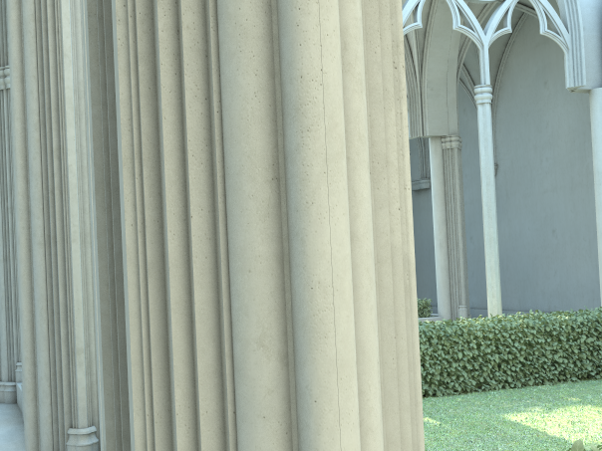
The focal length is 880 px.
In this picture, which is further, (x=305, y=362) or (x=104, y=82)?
(x=104, y=82)

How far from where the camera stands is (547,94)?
2106 centimetres

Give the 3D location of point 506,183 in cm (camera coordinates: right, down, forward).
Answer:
(521, -106, 2265)

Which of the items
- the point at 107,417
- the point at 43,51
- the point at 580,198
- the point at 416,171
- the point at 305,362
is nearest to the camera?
the point at 305,362

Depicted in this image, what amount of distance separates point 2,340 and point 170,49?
335 inches

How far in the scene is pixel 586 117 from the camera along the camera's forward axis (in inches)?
781

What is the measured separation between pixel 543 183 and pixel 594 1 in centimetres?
850

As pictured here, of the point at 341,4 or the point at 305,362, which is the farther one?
the point at 341,4

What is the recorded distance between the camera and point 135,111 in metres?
1.91

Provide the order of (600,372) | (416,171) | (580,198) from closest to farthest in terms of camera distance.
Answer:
(600,372) → (580,198) → (416,171)

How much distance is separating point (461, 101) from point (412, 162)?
2866mm

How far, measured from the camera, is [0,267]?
969 centimetres

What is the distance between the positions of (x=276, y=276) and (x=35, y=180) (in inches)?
157

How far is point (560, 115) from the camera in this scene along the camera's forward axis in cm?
2065

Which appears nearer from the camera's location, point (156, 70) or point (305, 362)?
point (305, 362)

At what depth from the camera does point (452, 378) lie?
1059cm

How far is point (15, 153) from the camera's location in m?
5.51

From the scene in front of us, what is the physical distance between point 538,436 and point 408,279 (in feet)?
21.0

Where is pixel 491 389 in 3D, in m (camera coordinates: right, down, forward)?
(2.32, 2.00, 10.79)

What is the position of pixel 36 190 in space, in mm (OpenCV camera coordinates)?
(-1643, -217, 5437)

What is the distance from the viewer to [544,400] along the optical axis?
994 centimetres

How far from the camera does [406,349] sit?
80.8 inches

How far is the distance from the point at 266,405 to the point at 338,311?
0.24 metres
